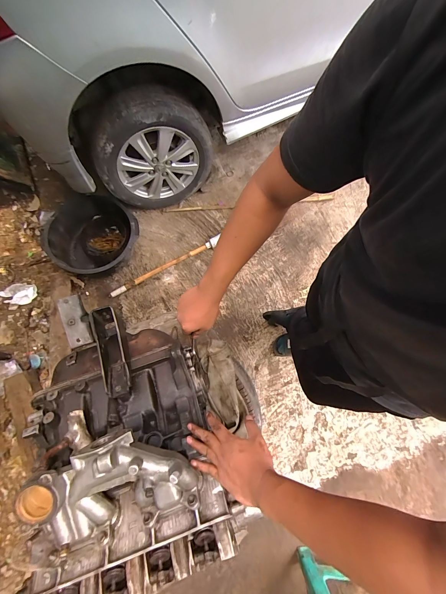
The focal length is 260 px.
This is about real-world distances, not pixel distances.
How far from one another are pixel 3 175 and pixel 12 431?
1263 mm

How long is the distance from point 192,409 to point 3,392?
1.131 m

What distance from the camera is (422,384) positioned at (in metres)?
0.266

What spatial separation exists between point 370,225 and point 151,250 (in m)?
1.332

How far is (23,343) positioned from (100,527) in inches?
45.95

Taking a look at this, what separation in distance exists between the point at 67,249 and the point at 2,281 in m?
0.360

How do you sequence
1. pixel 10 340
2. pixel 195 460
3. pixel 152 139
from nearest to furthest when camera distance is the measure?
pixel 195 460 → pixel 152 139 → pixel 10 340

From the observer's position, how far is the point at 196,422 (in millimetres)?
510

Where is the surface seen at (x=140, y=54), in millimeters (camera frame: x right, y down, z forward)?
(-264, -773, 824)

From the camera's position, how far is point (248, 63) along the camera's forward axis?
1247mm

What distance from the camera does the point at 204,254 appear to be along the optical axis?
1.435m

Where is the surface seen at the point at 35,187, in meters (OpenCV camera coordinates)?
(-1.085, -0.636, 1.500)

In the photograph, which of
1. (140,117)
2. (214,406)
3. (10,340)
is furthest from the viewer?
(10,340)

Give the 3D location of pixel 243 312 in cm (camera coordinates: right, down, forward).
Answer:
(10.8, 8.2, 133.3)

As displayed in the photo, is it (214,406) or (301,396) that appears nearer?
(214,406)

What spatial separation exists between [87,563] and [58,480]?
0.137 m

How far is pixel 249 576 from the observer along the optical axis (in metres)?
1.041

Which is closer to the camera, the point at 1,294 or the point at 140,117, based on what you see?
the point at 140,117

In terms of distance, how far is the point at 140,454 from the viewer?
407 millimetres

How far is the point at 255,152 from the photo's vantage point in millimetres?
1565

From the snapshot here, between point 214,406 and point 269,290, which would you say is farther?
point 269,290

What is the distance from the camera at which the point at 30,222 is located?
1.465 metres

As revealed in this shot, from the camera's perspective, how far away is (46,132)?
99.0 cm
